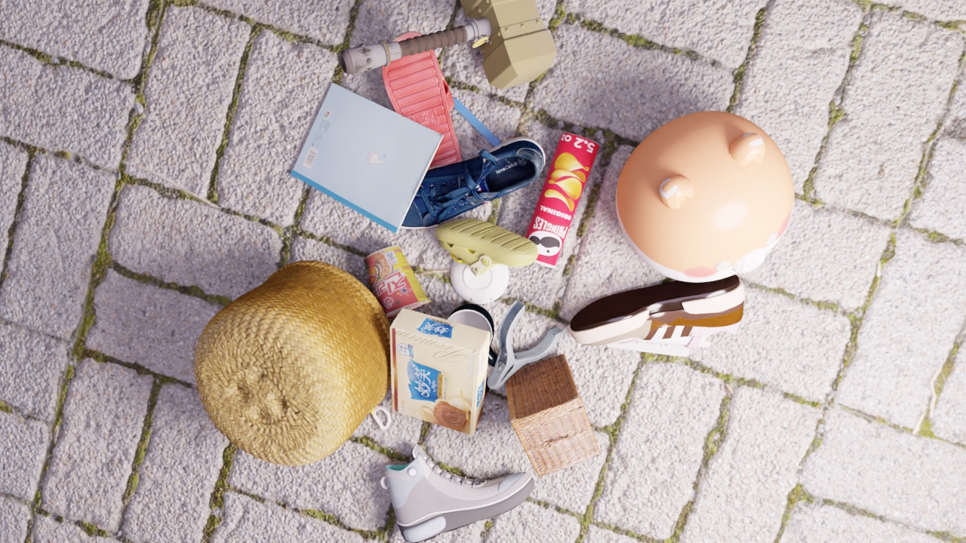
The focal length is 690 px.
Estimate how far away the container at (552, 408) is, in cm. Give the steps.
Opposite edges: (528, 364), (567, 466)
True span parallel to the image plane ≈ 18.2 cm
Span in pixels = √((567 - 528)² + (466 - 364)²) = 109 px
Depth = focal length · true span / span in pixels = 690 · 18.2 / 109 = 115.2 cm
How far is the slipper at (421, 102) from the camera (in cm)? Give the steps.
Opposite edges: (404, 56), (449, 164)
True span parallel to the image plane ≈ 20.1 cm
Span in pixels = √((449 - 404)² + (164 - 56)²) = 117 px
Depth = focal length · true span / span in pixels = 690 · 20.1 / 117 = 118.5 cm
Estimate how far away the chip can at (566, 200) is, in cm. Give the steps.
Opposite edges: (581, 136), (536, 262)
True span parallel to the image plane ≈ 22.7 cm
Span in pixels = √((581 - 536)² + (262 - 136)²) = 134 px
Depth = focal length · true span / span in pixels = 690 · 22.7 / 134 = 116.9 cm
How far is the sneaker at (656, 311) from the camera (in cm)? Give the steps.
Opposite edges: (569, 326), (743, 311)
True span parallel to the image plane ≈ 29.8 cm
Span in pixels = √((743 - 569)² + (326 - 311)²) = 175 px
Depth = focal length · true span / span in pixels = 690 · 29.8 / 175 = 117.5 cm
